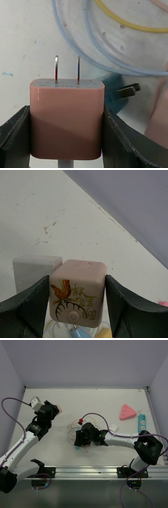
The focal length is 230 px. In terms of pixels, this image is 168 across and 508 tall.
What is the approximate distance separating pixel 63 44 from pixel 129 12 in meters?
0.063

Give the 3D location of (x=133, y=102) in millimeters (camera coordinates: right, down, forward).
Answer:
(39, 15, 187)

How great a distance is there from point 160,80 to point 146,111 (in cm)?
2.7

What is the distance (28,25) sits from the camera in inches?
8.48

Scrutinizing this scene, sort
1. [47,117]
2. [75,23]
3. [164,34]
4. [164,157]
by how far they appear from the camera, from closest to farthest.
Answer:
1. [164,157]
2. [47,117]
3. [164,34]
4. [75,23]

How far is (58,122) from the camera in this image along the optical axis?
0.411 ft

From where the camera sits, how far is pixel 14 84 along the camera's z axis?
24.3 cm

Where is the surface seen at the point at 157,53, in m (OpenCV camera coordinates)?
(0.053, -0.022, 0.170)

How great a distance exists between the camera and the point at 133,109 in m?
0.188

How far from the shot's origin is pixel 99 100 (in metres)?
0.126

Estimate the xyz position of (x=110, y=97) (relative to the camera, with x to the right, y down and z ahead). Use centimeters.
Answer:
(2.0, 1.0, 17.7)

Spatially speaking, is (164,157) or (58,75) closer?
(164,157)

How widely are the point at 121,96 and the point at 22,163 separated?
0.095m

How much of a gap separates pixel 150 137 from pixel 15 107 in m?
0.150

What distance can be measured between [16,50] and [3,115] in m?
0.081

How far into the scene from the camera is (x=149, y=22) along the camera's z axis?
168 millimetres

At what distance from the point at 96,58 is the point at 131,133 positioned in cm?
10.2

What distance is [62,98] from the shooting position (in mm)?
123

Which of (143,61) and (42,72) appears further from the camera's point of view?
(42,72)

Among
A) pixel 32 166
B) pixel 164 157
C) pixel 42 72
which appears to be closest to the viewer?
pixel 164 157

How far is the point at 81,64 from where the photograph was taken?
20.0cm

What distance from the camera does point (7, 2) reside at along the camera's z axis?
220 millimetres

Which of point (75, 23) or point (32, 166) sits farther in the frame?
point (32, 166)
